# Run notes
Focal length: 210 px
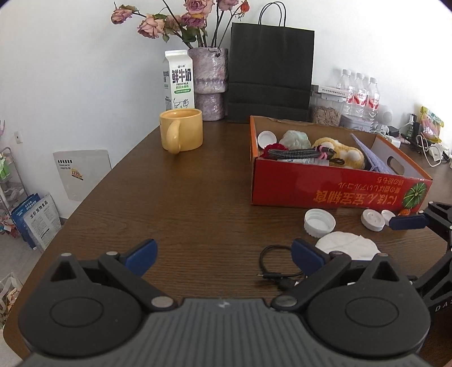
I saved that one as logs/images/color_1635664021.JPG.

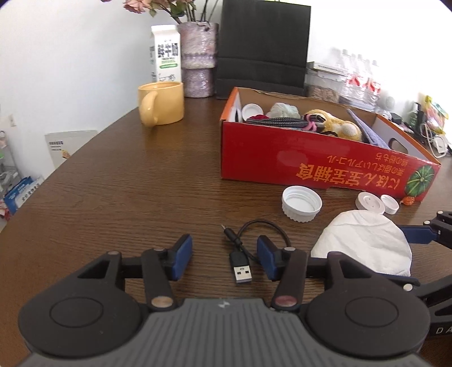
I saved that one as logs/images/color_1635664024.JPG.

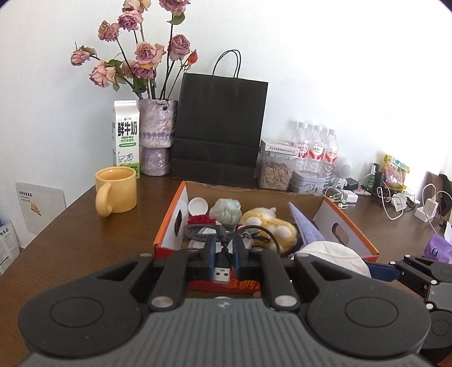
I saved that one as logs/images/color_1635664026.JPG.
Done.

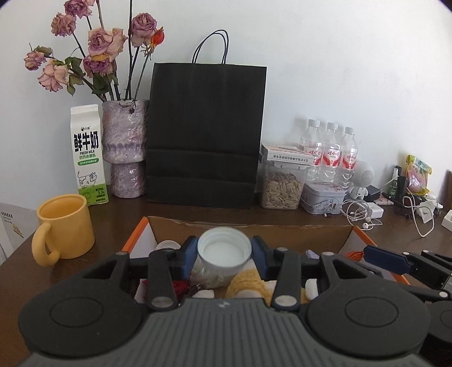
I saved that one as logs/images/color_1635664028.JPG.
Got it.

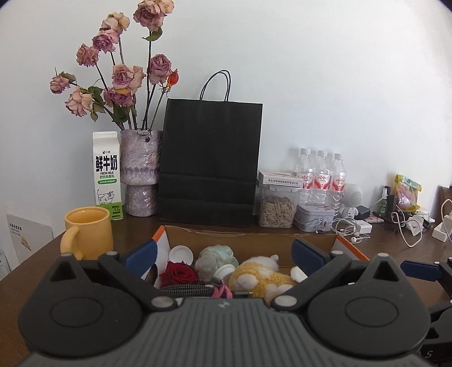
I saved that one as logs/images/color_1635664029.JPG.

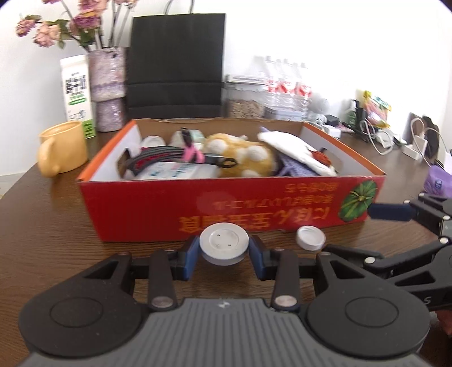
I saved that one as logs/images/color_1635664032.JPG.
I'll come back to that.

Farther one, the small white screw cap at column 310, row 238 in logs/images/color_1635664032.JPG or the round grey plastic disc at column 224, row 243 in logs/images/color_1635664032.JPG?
The small white screw cap.
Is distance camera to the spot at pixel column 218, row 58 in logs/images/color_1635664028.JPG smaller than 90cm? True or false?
True.
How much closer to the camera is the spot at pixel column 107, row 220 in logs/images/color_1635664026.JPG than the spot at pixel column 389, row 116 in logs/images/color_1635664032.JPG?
37.6cm.
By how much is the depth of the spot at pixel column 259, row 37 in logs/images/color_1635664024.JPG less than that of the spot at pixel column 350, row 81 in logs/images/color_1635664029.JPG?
11.6cm.
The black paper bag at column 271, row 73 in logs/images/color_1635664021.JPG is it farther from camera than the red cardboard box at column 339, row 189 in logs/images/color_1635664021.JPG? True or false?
True.
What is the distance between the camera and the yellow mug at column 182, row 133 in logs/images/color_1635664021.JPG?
Roughly 41.7cm.
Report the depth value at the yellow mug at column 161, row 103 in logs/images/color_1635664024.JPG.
Roughly 36.5cm.
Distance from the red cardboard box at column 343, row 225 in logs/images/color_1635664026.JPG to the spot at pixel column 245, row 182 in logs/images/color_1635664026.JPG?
Roughly 34.5cm.
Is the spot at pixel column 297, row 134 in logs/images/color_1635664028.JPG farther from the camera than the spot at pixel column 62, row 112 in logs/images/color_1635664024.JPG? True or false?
False.
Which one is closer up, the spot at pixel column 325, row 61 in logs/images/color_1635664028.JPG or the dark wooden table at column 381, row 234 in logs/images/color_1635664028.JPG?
The dark wooden table at column 381, row 234 in logs/images/color_1635664028.JPG.
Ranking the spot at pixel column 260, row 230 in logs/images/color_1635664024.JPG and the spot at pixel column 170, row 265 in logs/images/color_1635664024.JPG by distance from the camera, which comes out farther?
The spot at pixel column 260, row 230 in logs/images/color_1635664024.JPG.
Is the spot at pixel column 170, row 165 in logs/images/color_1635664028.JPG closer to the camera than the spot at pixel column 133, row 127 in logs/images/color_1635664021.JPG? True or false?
True.
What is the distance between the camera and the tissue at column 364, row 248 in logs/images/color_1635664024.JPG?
Roughly 14.7cm.
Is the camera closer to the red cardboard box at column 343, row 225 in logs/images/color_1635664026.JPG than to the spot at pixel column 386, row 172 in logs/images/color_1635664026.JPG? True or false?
True.
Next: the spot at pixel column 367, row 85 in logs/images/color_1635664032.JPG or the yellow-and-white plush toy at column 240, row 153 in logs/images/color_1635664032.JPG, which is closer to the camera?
The yellow-and-white plush toy at column 240, row 153 in logs/images/color_1635664032.JPG.
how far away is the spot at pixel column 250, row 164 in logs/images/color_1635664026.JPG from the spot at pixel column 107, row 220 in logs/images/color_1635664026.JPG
Roughly 42.7cm.
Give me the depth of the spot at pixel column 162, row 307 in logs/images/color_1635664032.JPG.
Roughly 5.5cm.
